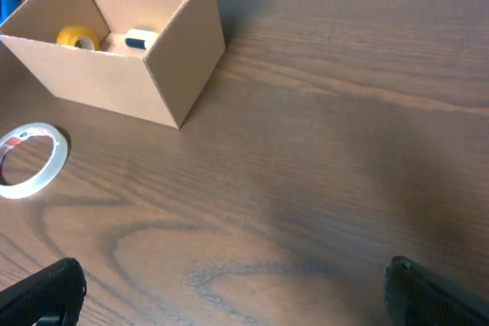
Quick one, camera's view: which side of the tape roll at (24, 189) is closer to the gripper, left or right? right
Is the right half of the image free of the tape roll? yes
